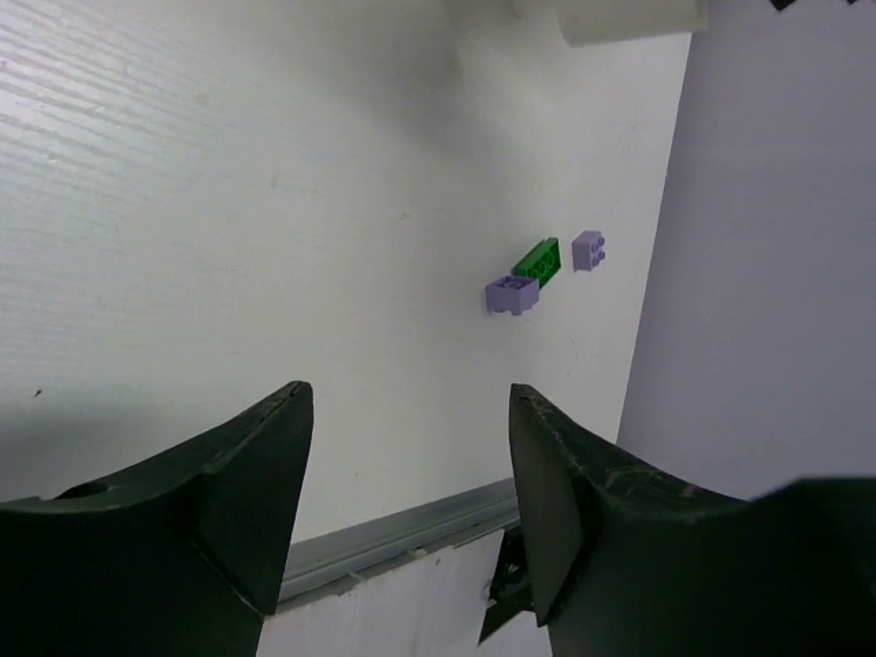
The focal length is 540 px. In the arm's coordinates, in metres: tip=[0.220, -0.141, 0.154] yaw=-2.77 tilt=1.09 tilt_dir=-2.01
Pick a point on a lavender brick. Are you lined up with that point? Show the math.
Lavender brick: at (512, 294)
Where the gripper would land if lowered straight down: (152, 329)
Gap right in the picture ≈ 0.268 m
Gap up in the picture ≈ -0.014 m, after correcting for the viewing angle (in raw pixels, the point is above the landing spot)
Picture right, in the arm's axes = (cos(yaw), sin(yaw)) = (cos(-2.77), sin(-2.77)) = (-0.932, -0.363)
Picture up, in the arm's axes = (-sin(yaw), cos(yaw)) = (0.363, -0.932)
Move = gap right · picture right + gap up · picture up = 0.268 · (-0.932, -0.363) + (-0.014) · (0.363, -0.932) = (-0.255, -0.084) m
Goal = tip + move = (0.220, -0.141) + (-0.255, -0.084) = (-0.035, -0.225) m
Length of the move = √((-0.255)² + (-0.084)²) = 0.268 m
Lined up (within 0.02 m)? 0.268 ≥ 0.02, so no
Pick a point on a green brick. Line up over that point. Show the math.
Green brick: at (537, 259)
Where the gripper would land if lowered straight down: (152, 329)
Gap right in the picture ≈ 0.328 m
Gap up in the picture ≈ 0.008 m
Picture right, in the arm's axes = (cos(yaw), sin(yaw)) = (cos(-2.77), sin(-2.77)) = (-0.932, -0.363)
Picture up, in the arm's axes = (-sin(yaw), cos(yaw)) = (0.363, -0.932)
Move = gap right · picture right + gap up · picture up = 0.328 · (-0.932, -0.363) + 0.008 · (0.363, -0.932) = (-0.303, -0.127) m
Goal = tip + move = (0.220, -0.141) + (-0.303, -0.127) = (-0.083, -0.268) m
Length of the move = √((-0.303)² + (-0.127)²) = 0.329 m
Lined up to begin with (within 0.02 m)? 0.329 ≥ 0.02, so no
